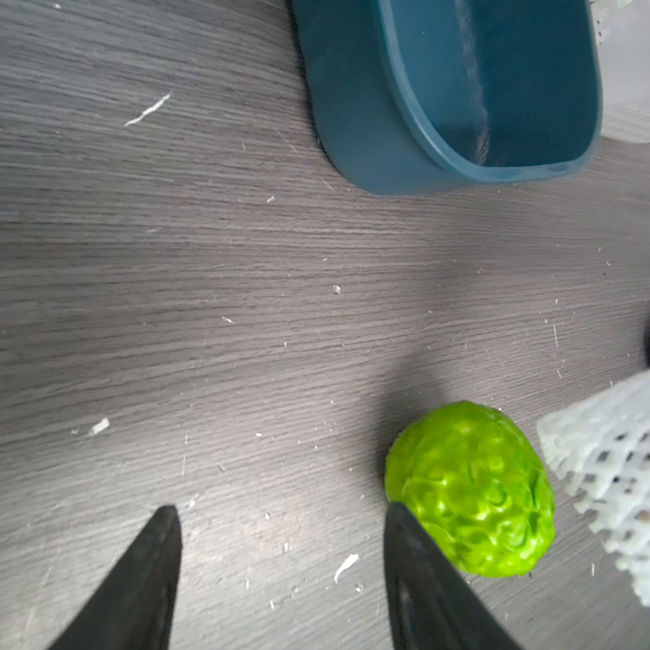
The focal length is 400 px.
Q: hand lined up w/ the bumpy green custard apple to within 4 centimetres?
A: Nope
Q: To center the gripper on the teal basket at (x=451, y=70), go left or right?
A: right
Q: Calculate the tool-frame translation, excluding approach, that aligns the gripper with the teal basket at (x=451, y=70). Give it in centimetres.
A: right 11.2, up 9.7
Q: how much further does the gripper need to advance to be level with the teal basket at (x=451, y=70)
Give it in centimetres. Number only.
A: 22.2
